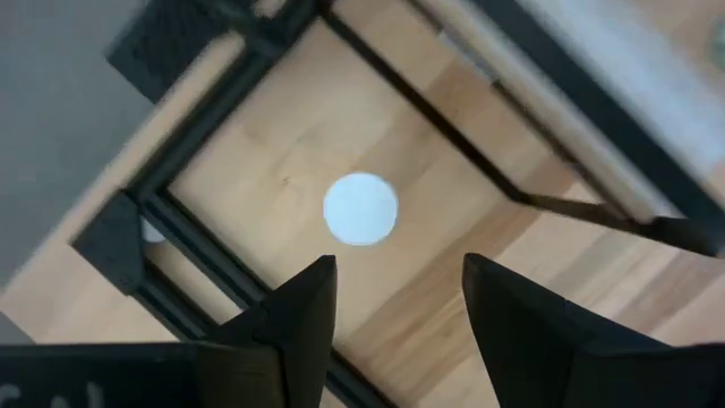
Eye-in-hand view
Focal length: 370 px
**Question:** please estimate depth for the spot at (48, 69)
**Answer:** Roughly 43.6 inches.

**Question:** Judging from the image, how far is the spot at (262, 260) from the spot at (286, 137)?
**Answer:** Close to 3.9 inches.

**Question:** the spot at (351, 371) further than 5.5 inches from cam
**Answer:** Yes

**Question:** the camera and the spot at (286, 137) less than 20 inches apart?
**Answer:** Yes

